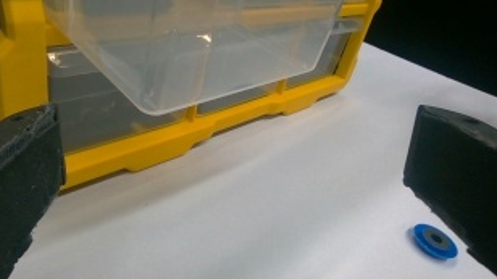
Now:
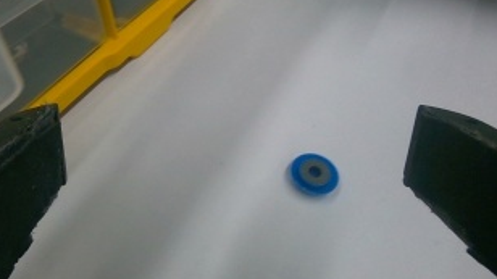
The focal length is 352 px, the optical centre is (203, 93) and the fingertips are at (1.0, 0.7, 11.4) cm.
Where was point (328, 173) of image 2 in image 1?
[448, 243]
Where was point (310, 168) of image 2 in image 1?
[432, 234]
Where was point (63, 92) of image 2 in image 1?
[233, 115]
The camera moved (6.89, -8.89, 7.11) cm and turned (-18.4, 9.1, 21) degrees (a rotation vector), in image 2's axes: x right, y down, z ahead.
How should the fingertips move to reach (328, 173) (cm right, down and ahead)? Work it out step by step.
Same point in image 1: (448, 243)
Lens distortion: small
With the camera's turn undone = (448, 243) rotated by (18.4, -9.1, -21) degrees = (378, 43)
Shift in y = 43 - 173 = -130 px
Pixels from centre = 43 - 93 = -50 px
Depth = (focal length * move down - pixels from centre * move ahead) / shift = (352 * (-8.89) - (-50) * 7.11) / (-130) = (-3129.28 - (-355.5)) / (-130) = -2773.78 / (-130) = 21.3 cm
Right of the camera = (x - centre x) * depth / focal length = (328 - 203) * 21.3 / 352 = 7.6 cm
Down from the camera = (y - centre y) * depth / focal length = (173 - 93) * 21.3 / 352 = 4.8 cm
From the fingertips = (right, down, depth) - fingertips = (7.6, 4.8, 21.3) - (1.0, 0.7, 11.4) = (6.6, 4.1, 9.9) cm
Between the fingers? no
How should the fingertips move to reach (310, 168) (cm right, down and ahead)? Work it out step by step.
Same point in image 1: (432, 234)
Lens distortion: small
With the camera's turn undone = (432, 234) rotated by (18.4, -9.1, -21) degrees = (365, 40)
Shift in y = 40 - 168 = -128 px
Pixels from centre = 40 - 93 = -53 px
Depth = (focal length * move down - pixels from centre * move ahead) / shift = (352 * (-8.89) - (-53) * 7.11) / (-128) = (-3129.28 - (-376.83)) / (-128) = -2752.45 / (-128) = 21.5 cm
Right of the camera = (x - centre x) * depth / focal length = (310 - 203) * 21.5 / 352 = 6.5 cm
Down from the camera = (y - centre y) * depth / focal length = (168 - 93) * 21.5 / 352 = 4.6 cm
From the fingertips = (right, down, depth) - fingertips = (6.5, 4.6, 21.5) - (1.0, 0.7, 11.4) = (5.5, 3.9, 10.1) cm
Between the fingers? no
